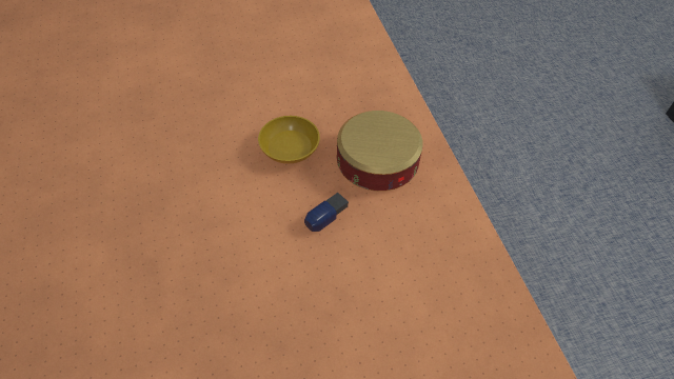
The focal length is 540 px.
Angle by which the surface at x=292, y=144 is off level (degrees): 0°
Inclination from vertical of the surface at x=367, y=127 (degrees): 90°
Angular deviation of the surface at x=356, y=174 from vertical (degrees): 1°
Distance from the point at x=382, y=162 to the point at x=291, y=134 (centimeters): 12cm
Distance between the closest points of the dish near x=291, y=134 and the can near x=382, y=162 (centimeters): 2cm
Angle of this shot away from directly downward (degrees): 37°
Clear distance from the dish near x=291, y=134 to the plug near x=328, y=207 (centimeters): 5cm
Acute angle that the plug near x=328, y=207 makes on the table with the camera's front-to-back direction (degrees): 47°
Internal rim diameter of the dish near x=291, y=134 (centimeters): 6cm
